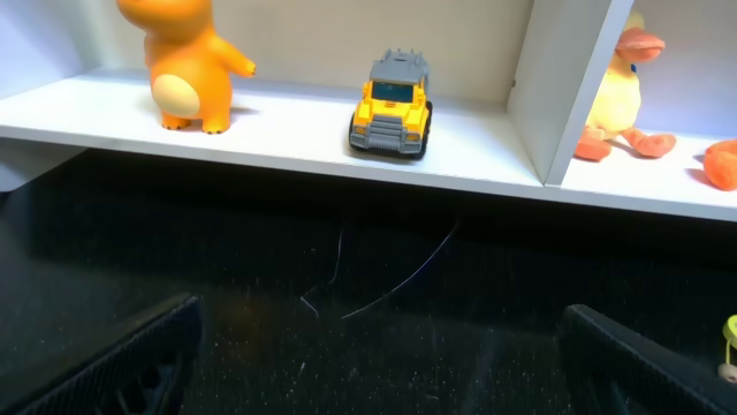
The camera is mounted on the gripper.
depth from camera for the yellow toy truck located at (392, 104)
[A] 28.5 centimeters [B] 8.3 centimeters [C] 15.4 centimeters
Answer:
A
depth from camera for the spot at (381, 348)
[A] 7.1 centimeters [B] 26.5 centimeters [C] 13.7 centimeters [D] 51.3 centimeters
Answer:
B
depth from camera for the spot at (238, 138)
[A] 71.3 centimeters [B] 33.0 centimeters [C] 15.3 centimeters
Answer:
B
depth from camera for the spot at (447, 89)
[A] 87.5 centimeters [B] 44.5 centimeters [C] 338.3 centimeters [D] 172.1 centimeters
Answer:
B
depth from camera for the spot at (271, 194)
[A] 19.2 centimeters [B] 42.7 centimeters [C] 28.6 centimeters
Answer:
B
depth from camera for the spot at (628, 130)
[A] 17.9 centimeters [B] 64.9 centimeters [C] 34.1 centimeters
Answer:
C
